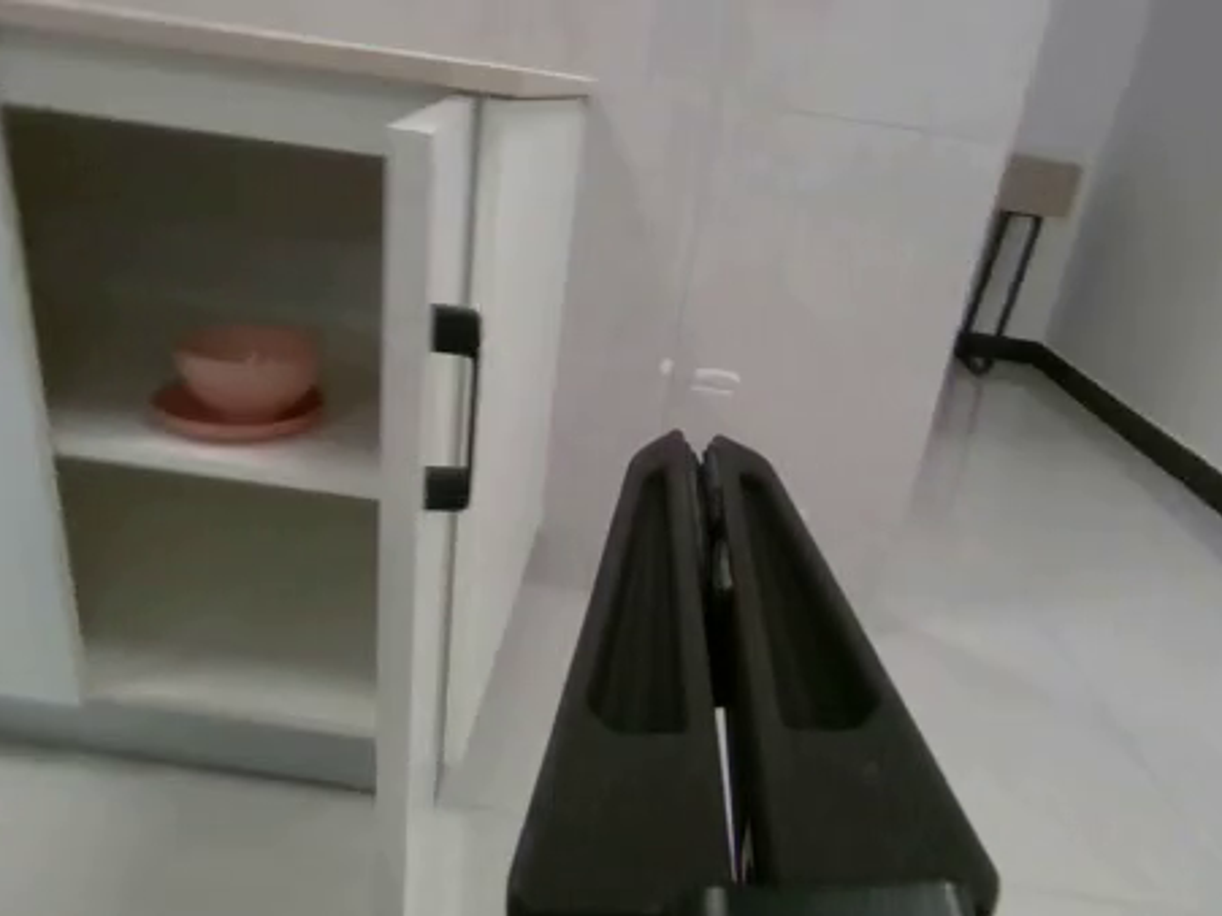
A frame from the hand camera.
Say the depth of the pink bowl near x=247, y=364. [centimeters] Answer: I'd estimate 85.2 centimeters.
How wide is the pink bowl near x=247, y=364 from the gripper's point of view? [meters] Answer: The pink bowl near x=247, y=364: about 0.127 meters.
